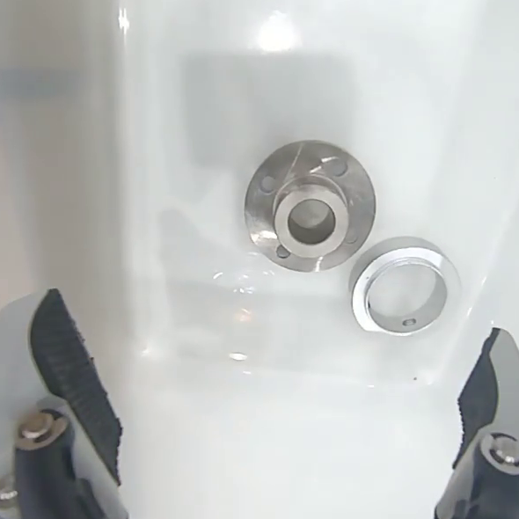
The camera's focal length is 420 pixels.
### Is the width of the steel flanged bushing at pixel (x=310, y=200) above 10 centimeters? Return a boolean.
false

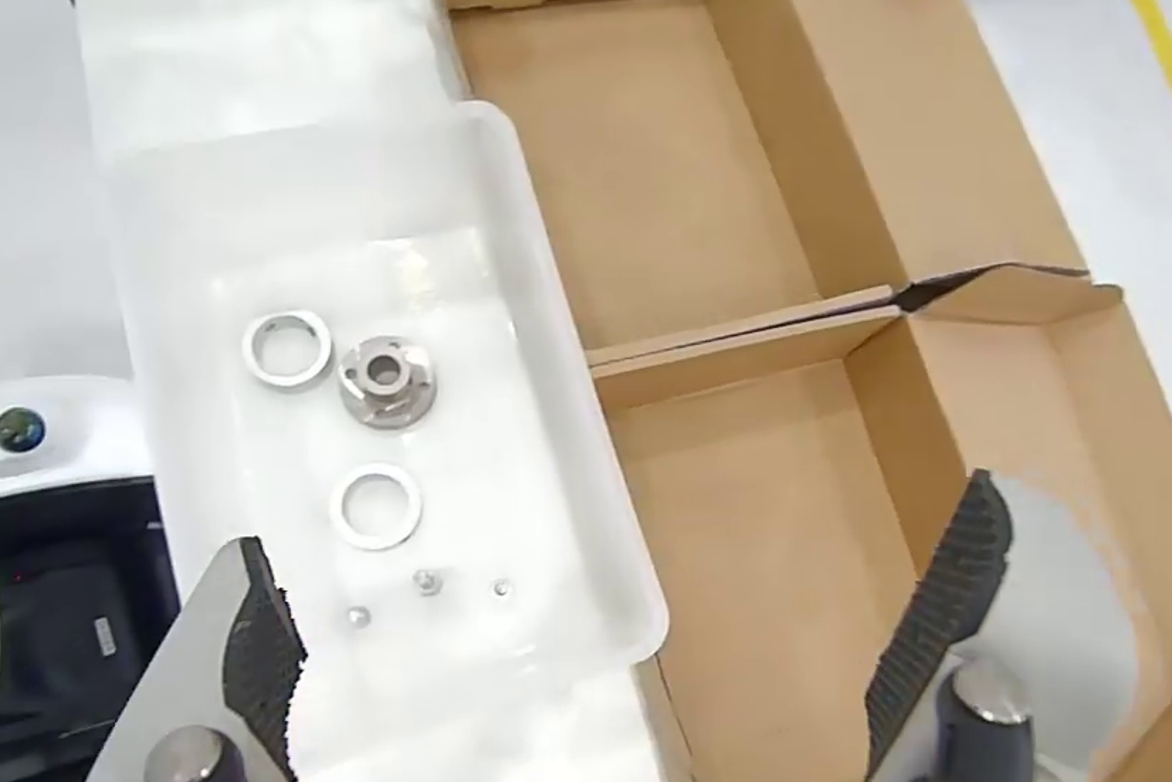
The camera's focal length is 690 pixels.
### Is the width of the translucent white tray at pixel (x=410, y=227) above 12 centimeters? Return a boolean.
true

